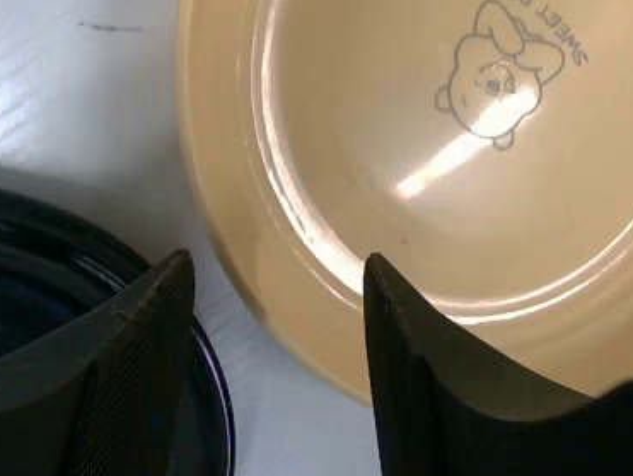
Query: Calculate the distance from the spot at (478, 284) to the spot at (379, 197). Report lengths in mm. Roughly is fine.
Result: 44 millimetres
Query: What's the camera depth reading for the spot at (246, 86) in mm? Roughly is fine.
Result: 176 millimetres
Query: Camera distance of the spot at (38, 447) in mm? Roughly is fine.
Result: 64 millimetres
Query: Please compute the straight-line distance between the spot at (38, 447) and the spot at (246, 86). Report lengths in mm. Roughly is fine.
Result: 127 millimetres
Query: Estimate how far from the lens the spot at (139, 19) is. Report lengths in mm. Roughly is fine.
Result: 164 millimetres
